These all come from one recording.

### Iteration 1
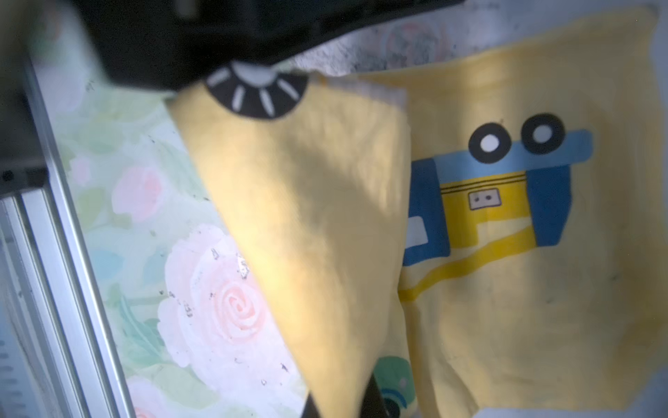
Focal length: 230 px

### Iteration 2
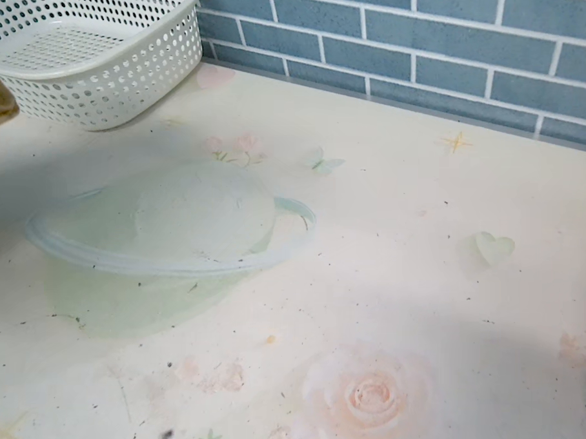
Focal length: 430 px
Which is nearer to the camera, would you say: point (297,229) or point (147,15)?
point (297,229)
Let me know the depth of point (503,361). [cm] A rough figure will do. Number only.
30
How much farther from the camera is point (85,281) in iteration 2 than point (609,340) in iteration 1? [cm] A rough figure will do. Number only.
31
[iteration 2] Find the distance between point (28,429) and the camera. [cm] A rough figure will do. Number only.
35
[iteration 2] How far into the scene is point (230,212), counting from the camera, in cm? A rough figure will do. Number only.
45
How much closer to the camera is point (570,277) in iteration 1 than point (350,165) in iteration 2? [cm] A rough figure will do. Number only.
35
